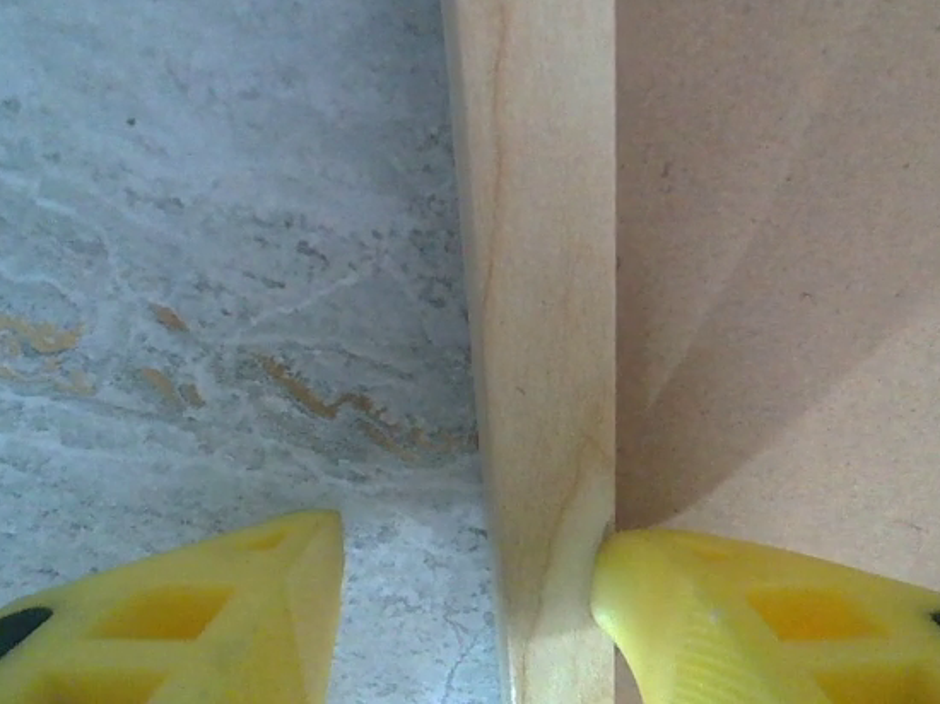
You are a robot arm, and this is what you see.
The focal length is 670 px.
gripper line-up move for the board at (814, 192) = Right: 4.0 cm, up: 4.7 cm.
depth of the board at (814, 192) = 8.3 cm.
